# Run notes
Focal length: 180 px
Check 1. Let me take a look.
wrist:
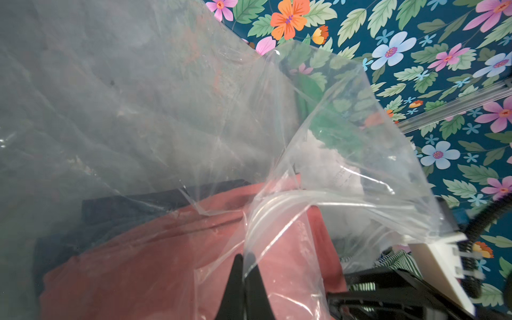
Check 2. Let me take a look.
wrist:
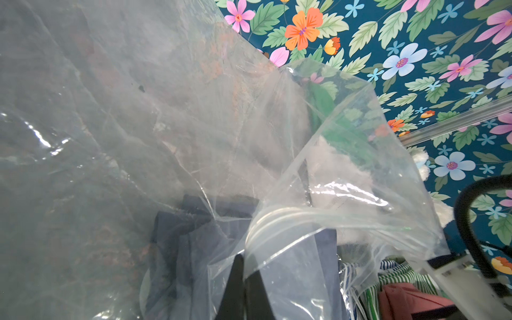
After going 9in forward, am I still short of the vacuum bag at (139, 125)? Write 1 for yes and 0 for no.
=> 0
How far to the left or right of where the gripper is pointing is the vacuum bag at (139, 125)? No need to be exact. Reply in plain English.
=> 4in left, more or less.
